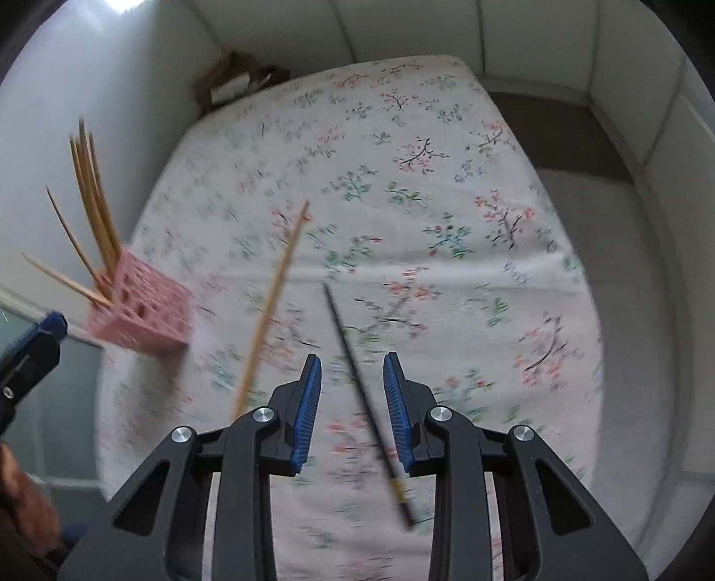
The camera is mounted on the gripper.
pixel (310,101) vs pixel (151,306) nearer	Pixel (151,306)
camera distance pixel (324,343) minus pixel (481,322)	1.2 inches
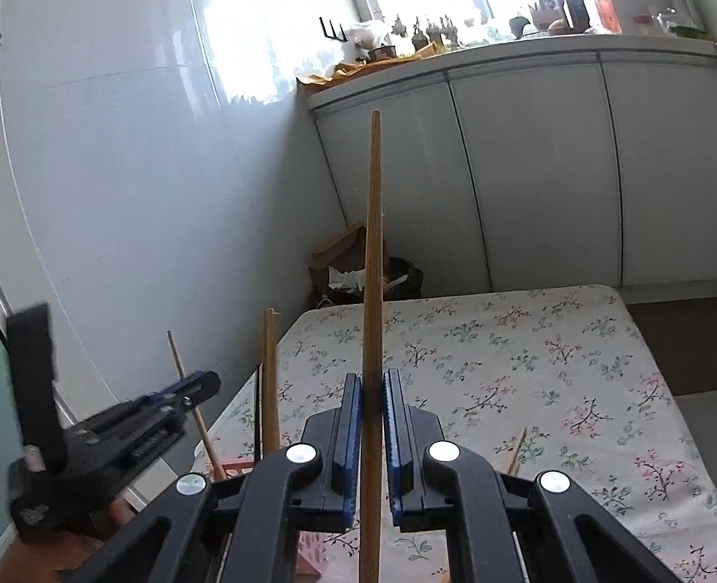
pixel (88,154) vs pixel (299,218) nearer	Pixel (88,154)
camera distance pixel (500,189) minus pixel (401,413)	29.4 inches
